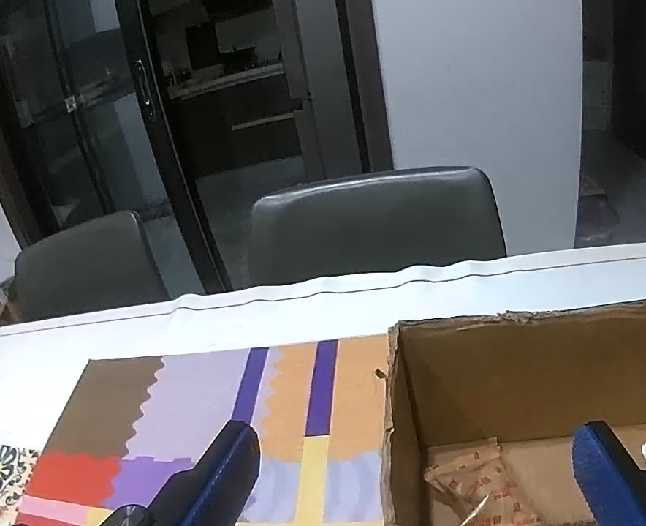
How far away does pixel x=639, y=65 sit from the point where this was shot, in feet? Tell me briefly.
That's 7.5 feet.

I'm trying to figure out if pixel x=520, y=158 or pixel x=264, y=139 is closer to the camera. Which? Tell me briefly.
It looks like pixel x=520, y=158 is nearer.

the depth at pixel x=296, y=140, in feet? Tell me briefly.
Maybe 10.7 feet.

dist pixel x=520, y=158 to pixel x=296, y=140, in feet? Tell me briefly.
Around 7.4 feet, point to point.

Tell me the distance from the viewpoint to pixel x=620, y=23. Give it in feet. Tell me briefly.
Around 7.8 feet.

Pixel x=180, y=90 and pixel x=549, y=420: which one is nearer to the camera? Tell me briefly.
Pixel x=549, y=420 is nearer the lens.

